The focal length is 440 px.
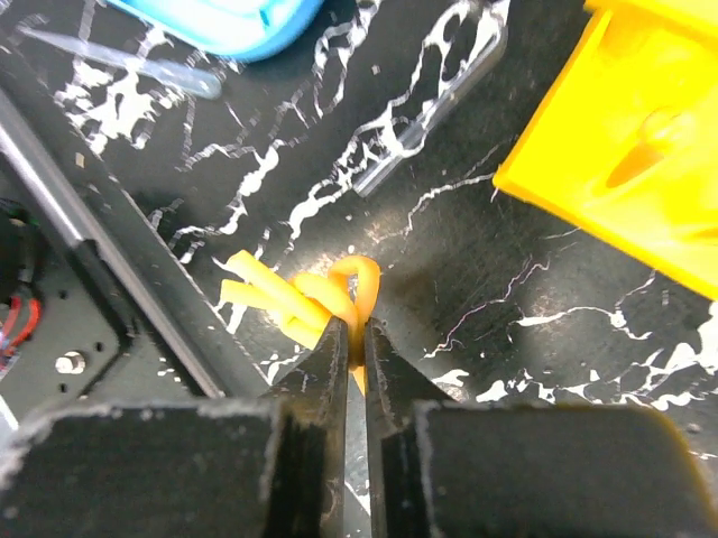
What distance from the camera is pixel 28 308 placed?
0.884ft

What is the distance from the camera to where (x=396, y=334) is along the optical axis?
8.23 inches

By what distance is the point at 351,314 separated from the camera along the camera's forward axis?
0.467 feet

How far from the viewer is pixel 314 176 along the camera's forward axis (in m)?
0.219

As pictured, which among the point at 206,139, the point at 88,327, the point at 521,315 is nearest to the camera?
the point at 521,315

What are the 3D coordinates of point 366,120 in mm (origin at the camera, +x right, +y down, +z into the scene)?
(1, -73, 209)

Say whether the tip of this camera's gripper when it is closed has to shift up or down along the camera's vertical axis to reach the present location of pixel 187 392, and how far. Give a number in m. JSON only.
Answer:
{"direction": "down", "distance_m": 0.048}

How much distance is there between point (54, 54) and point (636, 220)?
331mm

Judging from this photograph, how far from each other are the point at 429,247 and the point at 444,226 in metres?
0.012

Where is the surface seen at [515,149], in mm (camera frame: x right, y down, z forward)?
(64, -52, 184)

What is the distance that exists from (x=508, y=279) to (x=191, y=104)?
19.0 centimetres

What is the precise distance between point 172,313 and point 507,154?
20.2cm

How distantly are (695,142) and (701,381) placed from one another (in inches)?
3.65

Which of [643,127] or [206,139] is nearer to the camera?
[643,127]

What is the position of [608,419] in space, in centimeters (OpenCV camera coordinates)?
(1.9, 1.1, 3.3)

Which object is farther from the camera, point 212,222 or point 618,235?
point 212,222

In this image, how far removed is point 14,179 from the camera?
0.897 feet

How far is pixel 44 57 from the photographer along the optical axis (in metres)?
0.270

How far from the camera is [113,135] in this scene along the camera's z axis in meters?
0.256

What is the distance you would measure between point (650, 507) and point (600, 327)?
17.3cm

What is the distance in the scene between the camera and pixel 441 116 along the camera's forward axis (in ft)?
0.652

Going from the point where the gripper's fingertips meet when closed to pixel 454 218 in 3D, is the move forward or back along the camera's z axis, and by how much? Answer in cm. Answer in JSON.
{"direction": "forward", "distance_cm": 5.0}

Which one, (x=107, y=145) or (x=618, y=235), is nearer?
(x=618, y=235)

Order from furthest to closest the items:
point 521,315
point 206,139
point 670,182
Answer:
point 206,139 → point 521,315 → point 670,182

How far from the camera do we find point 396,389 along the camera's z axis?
8.7 cm

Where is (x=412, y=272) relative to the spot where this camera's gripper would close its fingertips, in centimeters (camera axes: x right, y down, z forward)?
(2.5, -2.0, 5.6)

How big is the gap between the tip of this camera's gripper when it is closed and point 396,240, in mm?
70
